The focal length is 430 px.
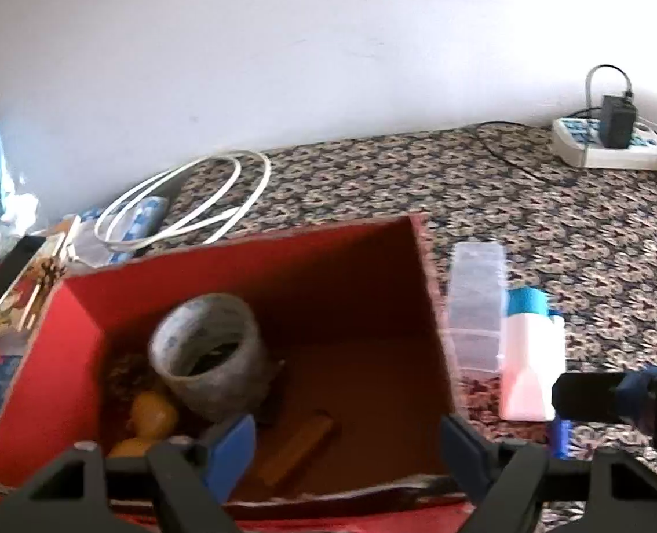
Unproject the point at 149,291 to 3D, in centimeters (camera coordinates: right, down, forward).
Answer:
(-14.1, 1.7, 32.1)

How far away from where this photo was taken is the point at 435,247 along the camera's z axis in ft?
1.415

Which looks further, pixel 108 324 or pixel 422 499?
pixel 108 324

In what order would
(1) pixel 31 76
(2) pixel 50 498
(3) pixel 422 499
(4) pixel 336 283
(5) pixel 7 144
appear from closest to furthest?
1. (2) pixel 50 498
2. (3) pixel 422 499
3. (4) pixel 336 283
4. (1) pixel 31 76
5. (5) pixel 7 144

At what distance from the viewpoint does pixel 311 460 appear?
28.7 cm

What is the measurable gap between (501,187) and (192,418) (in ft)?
1.377

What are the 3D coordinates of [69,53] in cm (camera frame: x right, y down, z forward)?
(-42.8, -36.5, 55.5)

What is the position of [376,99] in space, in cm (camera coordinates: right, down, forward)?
(6.9, -25.2, 61.0)

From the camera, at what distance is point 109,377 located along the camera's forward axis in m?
0.336

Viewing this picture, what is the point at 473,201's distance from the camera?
1.576ft

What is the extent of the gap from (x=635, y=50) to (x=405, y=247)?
56.5 cm

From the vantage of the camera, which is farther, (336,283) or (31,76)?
(31,76)

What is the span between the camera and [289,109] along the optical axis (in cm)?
62.9

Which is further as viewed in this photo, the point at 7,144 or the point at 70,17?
the point at 7,144

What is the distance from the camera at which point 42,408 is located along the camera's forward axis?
0.255 m

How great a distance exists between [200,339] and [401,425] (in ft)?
0.578

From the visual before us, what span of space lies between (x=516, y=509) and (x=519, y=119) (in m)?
0.660

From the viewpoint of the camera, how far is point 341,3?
0.518 meters

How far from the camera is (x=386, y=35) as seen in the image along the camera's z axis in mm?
543

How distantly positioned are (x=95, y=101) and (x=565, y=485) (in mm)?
775

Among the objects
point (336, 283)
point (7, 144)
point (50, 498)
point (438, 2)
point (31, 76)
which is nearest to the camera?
point (50, 498)

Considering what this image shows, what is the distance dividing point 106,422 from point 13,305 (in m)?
0.328

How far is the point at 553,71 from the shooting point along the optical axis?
0.538 m
